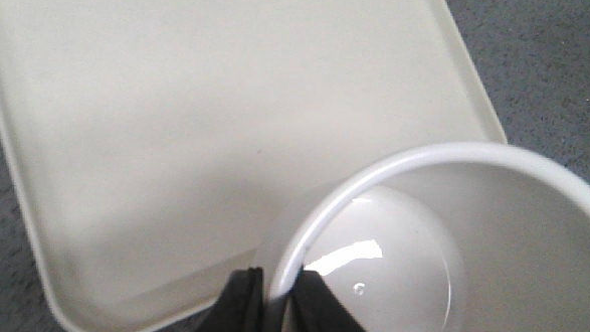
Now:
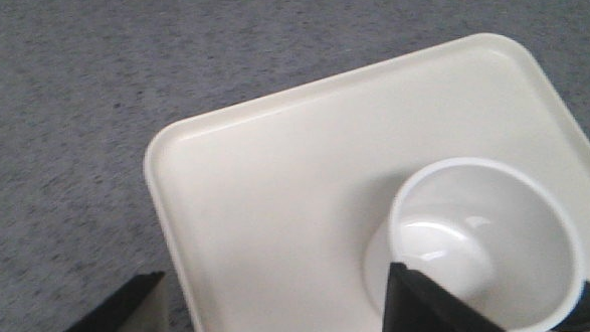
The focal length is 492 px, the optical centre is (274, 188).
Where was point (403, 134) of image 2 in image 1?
[273, 6]
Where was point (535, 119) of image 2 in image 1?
[402, 5]
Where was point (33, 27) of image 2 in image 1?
out of view
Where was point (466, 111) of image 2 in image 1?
out of view
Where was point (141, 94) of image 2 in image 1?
out of view
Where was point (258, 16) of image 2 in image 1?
out of view
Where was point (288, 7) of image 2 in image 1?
out of view
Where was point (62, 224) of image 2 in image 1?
out of view
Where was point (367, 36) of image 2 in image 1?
out of view
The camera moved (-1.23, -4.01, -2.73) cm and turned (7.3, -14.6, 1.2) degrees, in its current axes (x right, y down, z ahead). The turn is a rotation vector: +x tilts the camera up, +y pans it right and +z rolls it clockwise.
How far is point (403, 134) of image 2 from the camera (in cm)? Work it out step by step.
In image 1: (273, 6)
Lens distortion: small
Corrected for the turn = (273, 6) rotated by (-7.3, 14.6, -1.2) degrees = (396, 69)
Disparity in y = 69 - 134 = -65 px
Pixels from centre = 69 - 188 = -119 px
Depth = (focal length * move down - pixels from centre * move ahead) / disparity = (492 * (-4.01) - (-119) * (-2.73)) / (-65) = (-1972.92 - 324.87) / (-65) = -2297.79 / (-65) = 35.4 cm
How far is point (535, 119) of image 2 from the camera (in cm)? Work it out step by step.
In image 1: (402, 5)
Lens distortion: small
Corrected for the turn = (402, 5) rotated by (-7.3, 14.6, -1.2) degrees = (536, 55)
Disparity in y = 55 - 119 = -64 px
Pixels from centre = 55 - 188 = -133 px
Depth = (focal length * move down - pixels from centre * move ahead) / disparity = (492 * (-4.01) - (-133) * (-2.73)) / (-64) = (-1972.92 - 363.09) / (-64) = -2336.01 / (-64) = 36.5 cm
